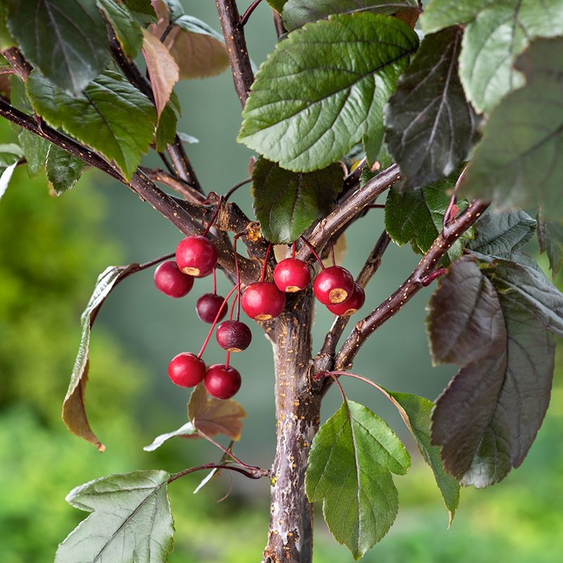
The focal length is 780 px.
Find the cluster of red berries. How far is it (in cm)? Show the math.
Pixel: (251, 303)
Edge pixels: (169, 364), (350, 274)
Size in pixels = √((350 - 169)² + (364 - 274)²) = 202 px
Physical size ≈ 6.4 cm
Depth = focal length · physical size / size in pixels = 780 · 6.4 / 202 = 24.7 cm
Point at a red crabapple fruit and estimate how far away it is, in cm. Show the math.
Pixel: (333, 285)
Edge pixels: (314, 295), (351, 275)
Size in pixels = √((351 - 314)² + (295 - 275)²) = 42 px
Physical size ≈ 1.3 cm
Depth = focal length · physical size / size in pixels = 780 · 1.3 / 42 = 24.1 cm
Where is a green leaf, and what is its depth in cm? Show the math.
Pixel: (82, 359)
Edge pixels: (72, 433), (108, 268)
Size in pixels = √((108 - 72)² + (433 - 268)²) = 169 px
Physical size ≈ 5.5 cm
Depth = focal length · physical size / size in pixels = 780 · 5.5 / 169 = 25.4 cm
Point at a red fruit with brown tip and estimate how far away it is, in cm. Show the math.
Pixel: (262, 300)
Edge pixels: (241, 301), (285, 300)
Size in pixels = √((285 - 241)² + (301 - 300)²) = 44 px
Physical size ≈ 1.4 cm
Depth = focal length · physical size / size in pixels = 780 · 1.4 / 44 = 24.8 cm
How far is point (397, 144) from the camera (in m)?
0.19
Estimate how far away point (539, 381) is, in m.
0.21
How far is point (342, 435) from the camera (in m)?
0.25
